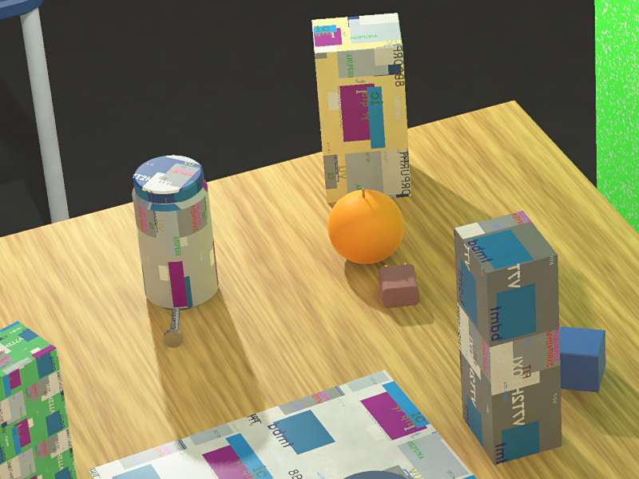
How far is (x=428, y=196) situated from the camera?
2.68 meters

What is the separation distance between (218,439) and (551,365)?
0.32 meters

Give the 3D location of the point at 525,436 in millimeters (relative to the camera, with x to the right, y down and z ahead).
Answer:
(182, 174, 2303)

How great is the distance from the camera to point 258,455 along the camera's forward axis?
92.25 inches

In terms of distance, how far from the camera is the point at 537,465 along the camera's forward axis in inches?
90.75

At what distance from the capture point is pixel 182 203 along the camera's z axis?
247.2cm

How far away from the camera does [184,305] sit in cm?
253.0

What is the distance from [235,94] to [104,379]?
203.1 centimetres

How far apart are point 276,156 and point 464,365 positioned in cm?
197.8

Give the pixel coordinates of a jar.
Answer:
[175,232]

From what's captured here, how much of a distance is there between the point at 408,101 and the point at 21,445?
7.391ft

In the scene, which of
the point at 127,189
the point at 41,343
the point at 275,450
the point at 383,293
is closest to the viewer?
the point at 41,343

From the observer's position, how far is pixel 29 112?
4448 mm

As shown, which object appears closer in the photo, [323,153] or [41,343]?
[41,343]

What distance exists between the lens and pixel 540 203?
2.65 m

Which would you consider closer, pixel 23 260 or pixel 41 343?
pixel 41 343

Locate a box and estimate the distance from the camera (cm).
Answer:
(509,336), 223.7 cm

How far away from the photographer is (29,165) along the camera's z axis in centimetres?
430.4

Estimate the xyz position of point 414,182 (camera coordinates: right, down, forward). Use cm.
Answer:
(9.9, -5.9, 270.2)
